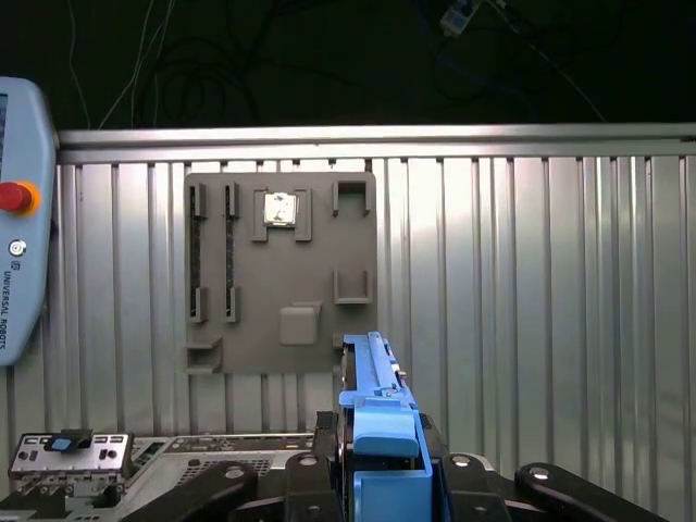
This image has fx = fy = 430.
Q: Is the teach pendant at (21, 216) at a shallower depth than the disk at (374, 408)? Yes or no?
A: No
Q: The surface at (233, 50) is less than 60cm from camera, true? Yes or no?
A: No
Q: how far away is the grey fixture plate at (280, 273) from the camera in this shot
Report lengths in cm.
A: Approximately 46.5cm
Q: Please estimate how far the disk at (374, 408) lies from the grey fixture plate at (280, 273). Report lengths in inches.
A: Approximately 13.5in
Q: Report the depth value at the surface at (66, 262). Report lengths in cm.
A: Approximately 46.8cm
